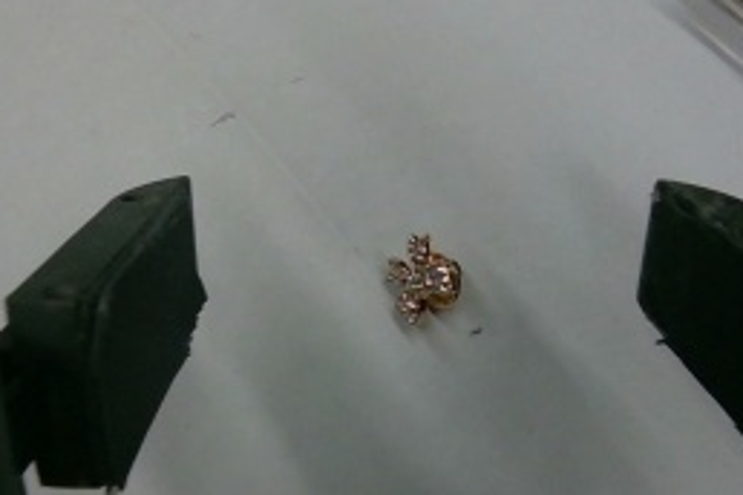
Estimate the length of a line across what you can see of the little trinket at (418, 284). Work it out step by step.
Real size ≈ 1.4 cm
Edges: (398, 309), (443, 257)
Apparent size = √((443 - 398)² + (309 - 257)²) = 69 px
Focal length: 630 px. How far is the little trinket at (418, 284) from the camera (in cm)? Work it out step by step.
Depth = focal length · real size / apparent size = 630 · 1.4 / 69 = 12.8 cm
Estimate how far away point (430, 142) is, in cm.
14.0
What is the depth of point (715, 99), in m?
0.146
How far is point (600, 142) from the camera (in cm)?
14.1
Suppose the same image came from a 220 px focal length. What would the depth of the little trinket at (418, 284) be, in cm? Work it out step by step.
Depth = focal length · real size / apparent size = 220 · 1.4 / 69 = 4.5 cm
